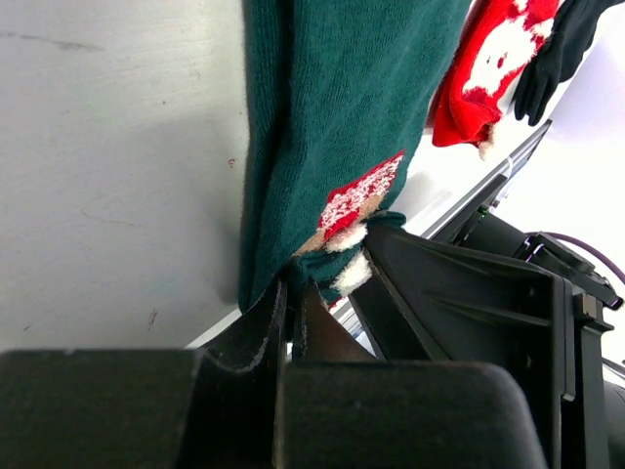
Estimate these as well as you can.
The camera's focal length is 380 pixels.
Tell me how much more distant the point at (489, 227) is than the point at (223, 260).
(A) 57.0 cm
(B) 15.1 cm
(C) 29.3 cm
(D) 7.8 cm
C
From where this photo was taken, how far away is the point at (311, 147)?
(A) 17.4 cm
(B) 53.6 cm
(C) 9.9 cm
(D) 30.5 cm
C
quick q: the point at (573, 83) under 100 cm from the cam?
(A) No
(B) Yes
B
For the point at (296, 21) and the point at (457, 273), which is farther from the camera?
(A) the point at (457, 273)
(B) the point at (296, 21)
A
Work out how far the point at (135, 414) is from the camera's viewpoint.
(A) 3.1 cm
(B) 1.1 cm
(C) 5.3 cm
(D) 1.8 cm
A
